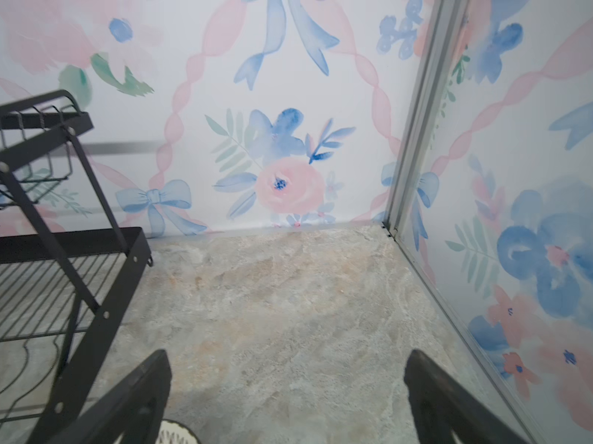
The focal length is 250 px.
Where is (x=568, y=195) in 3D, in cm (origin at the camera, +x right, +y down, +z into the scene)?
(26.9, -2.4, 25.3)

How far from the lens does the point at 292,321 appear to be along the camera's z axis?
1.239 feet

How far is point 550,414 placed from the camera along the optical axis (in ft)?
0.901

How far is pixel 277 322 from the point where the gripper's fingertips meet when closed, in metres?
0.296

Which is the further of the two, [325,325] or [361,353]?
[325,325]

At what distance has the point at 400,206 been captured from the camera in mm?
536

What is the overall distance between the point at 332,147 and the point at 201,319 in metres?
0.366

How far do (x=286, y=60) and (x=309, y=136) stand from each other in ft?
0.402

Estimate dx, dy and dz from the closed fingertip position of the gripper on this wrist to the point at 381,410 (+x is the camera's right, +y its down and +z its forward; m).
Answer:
(0.100, 0.154, 0.196)

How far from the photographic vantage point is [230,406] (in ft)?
0.944

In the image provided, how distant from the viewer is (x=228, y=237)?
53.0 centimetres

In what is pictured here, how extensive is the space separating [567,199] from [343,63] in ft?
1.116

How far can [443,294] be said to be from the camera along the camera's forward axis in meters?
0.430

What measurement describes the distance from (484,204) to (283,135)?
332 millimetres

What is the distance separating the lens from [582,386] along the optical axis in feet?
0.815

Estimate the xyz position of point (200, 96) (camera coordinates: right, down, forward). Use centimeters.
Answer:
(-16.2, -19.7, 41.4)

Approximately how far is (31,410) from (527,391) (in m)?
0.568

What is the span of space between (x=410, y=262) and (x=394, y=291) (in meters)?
0.088

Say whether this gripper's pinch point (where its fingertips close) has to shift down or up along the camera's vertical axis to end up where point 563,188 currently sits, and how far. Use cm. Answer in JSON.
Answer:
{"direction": "up", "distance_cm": 8.2}

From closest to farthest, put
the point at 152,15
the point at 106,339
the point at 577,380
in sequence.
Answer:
the point at 577,380 < the point at 106,339 < the point at 152,15

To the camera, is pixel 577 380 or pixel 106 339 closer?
pixel 577 380

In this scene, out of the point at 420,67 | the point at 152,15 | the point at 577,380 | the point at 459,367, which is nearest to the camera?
the point at 577,380

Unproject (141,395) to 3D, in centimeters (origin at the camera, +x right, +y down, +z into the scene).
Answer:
(-4.4, 4.6, 6.9)

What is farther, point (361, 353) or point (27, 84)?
point (27, 84)

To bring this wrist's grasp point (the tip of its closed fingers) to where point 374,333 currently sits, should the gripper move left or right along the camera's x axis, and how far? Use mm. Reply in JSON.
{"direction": "right", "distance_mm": 116}

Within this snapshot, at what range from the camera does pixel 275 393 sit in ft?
0.987

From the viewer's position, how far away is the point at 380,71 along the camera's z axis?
0.433 metres
